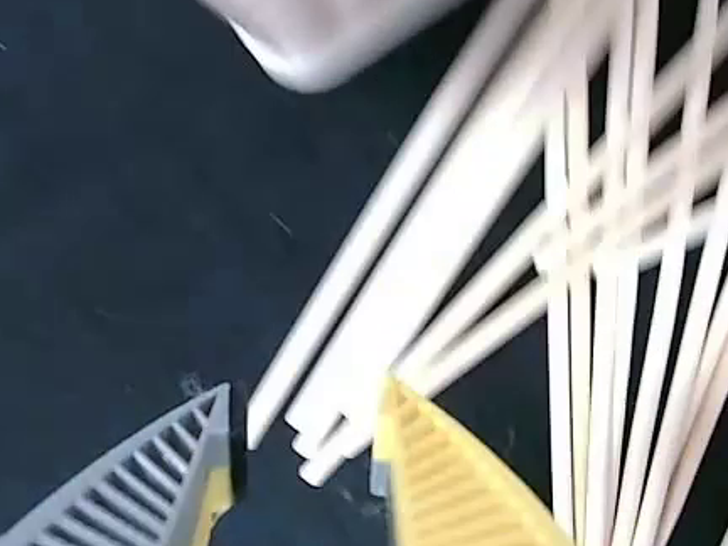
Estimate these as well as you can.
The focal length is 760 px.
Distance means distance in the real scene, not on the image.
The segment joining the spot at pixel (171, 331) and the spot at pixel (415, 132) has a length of 10 cm.
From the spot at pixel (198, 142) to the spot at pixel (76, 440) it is 11 cm.
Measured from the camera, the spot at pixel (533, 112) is 23 cm away.
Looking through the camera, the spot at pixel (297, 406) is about 24 cm away.
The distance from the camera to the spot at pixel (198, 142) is 24 cm.
